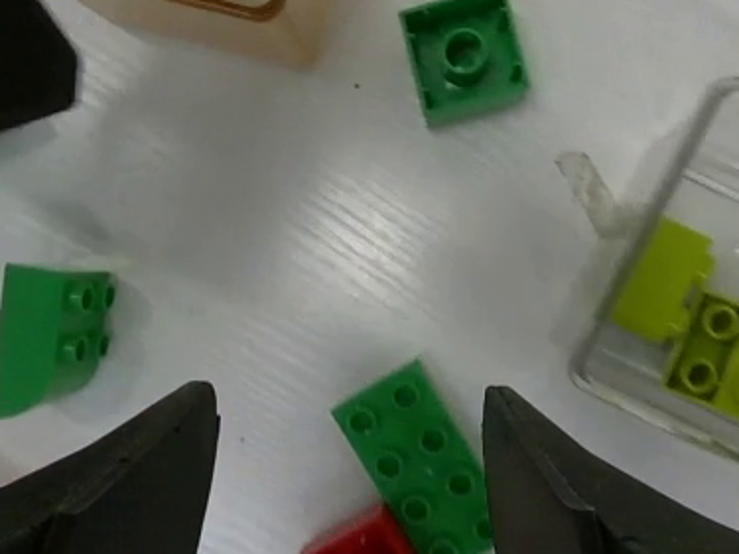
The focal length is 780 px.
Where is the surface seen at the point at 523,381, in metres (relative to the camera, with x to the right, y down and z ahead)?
(0.049, 0.033, 0.244)

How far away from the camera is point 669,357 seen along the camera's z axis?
21.8 cm

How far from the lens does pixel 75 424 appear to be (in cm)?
26.0

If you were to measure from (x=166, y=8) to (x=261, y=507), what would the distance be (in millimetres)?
155

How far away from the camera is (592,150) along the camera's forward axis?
0.793 ft

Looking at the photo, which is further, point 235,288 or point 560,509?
point 235,288

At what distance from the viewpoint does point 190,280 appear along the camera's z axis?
0.838ft

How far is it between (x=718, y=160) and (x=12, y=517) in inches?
8.73

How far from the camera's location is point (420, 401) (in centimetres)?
23.7

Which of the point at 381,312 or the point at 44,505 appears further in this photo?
the point at 381,312

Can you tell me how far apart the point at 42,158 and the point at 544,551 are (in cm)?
22.5

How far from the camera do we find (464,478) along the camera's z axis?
0.237 meters

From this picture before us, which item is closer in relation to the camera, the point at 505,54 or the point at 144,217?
the point at 505,54

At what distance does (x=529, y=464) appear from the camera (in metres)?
0.101

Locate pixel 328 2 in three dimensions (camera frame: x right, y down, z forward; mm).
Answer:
(-13, -86, 247)

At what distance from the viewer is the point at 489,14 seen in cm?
22.9

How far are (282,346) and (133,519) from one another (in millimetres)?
152
